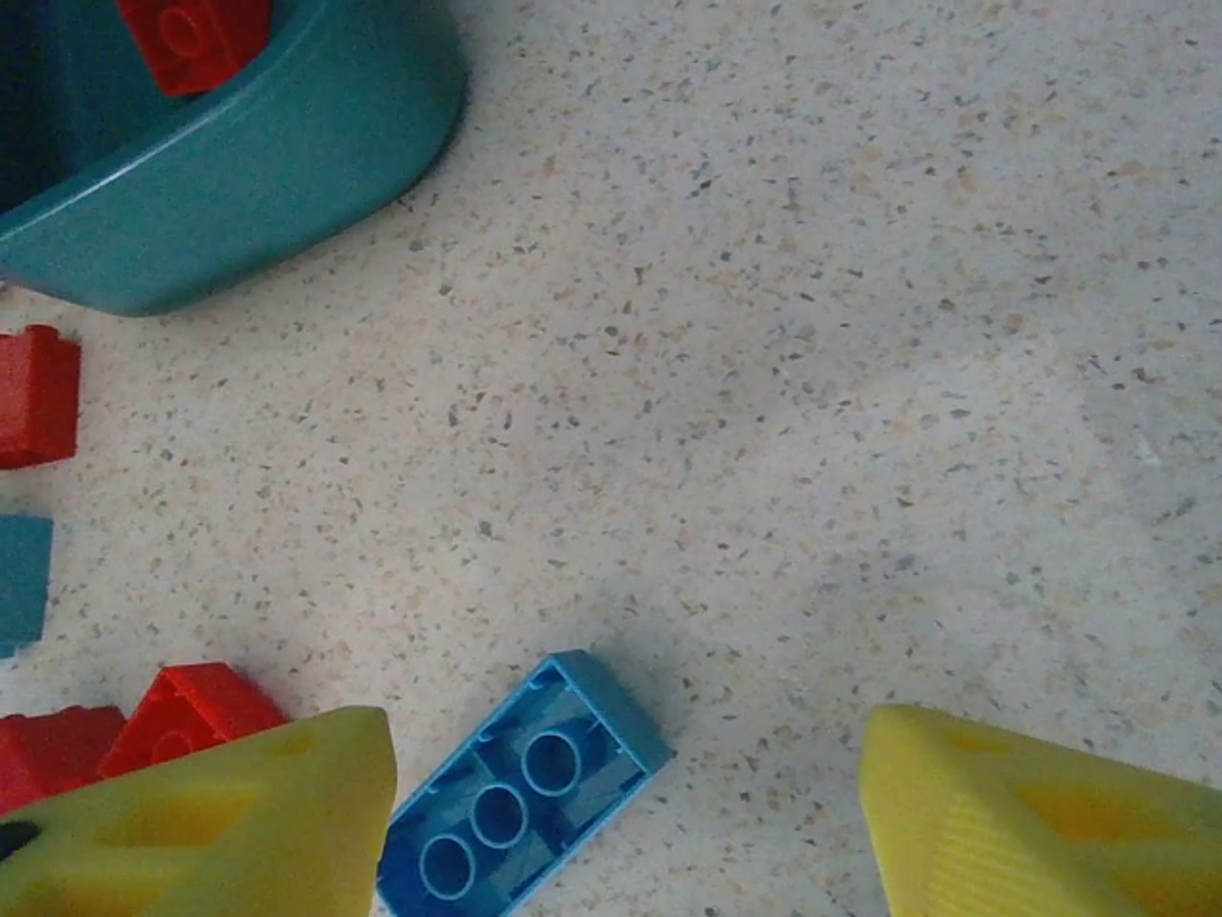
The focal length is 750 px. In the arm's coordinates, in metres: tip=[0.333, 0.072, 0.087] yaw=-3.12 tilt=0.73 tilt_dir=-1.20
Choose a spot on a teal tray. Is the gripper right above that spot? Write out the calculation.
Teal tray: at (251, 161)
Spot straight below the gripper: (727, 694)
Offset right in the picture ≈ -0.094 m
Offset up in the picture ≈ 0.118 m
Picture right, in the arm's axes = (cos(yaw), sin(yaw)) = (cos(-3.12), sin(-3.12)) = (-1.000, -0.022)
Picture up, in the arm's axes = (-sin(yaw), cos(yaw)) = (0.022, -1.000)
Move = offset right * picture right + offset up * picture up = -0.094 * (-1.000, -0.022) + 0.118 * (0.022, -1.000) = (0.097, -0.116) m
Goal = tip + move = (0.333, 0.072) + (0.097, -0.116) = (0.430, -0.044) m
Length of the move = sqrt(0.097^2 + (-0.116)^2) = 0.151 m
Lined up (within 0.02 m)? 0.151 >= 0.02, so no
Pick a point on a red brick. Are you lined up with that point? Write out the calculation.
Red brick: at (189, 33)
Spot straight below the gripper: (727, 694)
Offset right in the picture ≈ -0.154 m
Offset up in the picture ≈ 0.194 m
Picture right, in the arm's axes = (cos(yaw), sin(yaw)) = (cos(-3.12), sin(-3.12)) = (-1.000, -0.022)
Picture up, in the arm's axes = (-sin(yaw), cos(yaw)) = (0.022, -1.000)
Move = offset right * picture right + offset up * picture up = -0.154 * (-1.000, -0.022) + 0.194 * (0.022, -1.000) = (0.158, -0.191) m
Goal = tip + move = (0.333, 0.072) + (0.158, -0.191) = (0.491, -0.119) m
Length of the move = sqrt(0.158^2 + (-0.191)^2) = 0.248 m
Lined up (within 0.02 m)? 0.248 >= 0.02, so no
